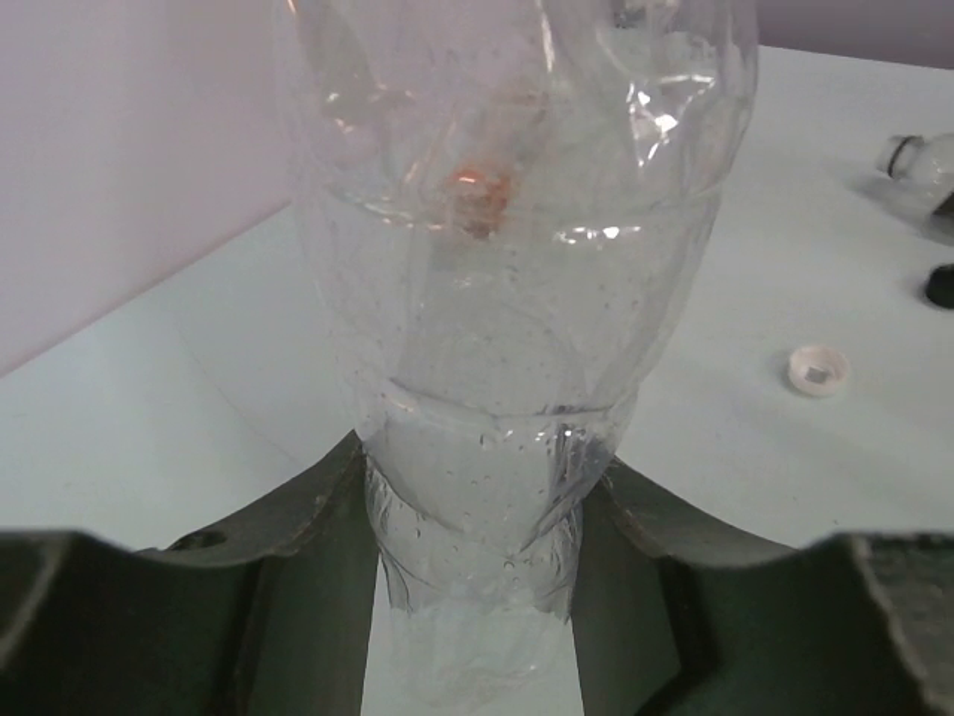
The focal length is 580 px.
1. Check whether the width of the small white cap at column 820, row 369 is under 1.7 centimeters. Return a boolean.
False
2. What's the range from the camera to the small white cap at column 820, row 369?
34.4 centimeters
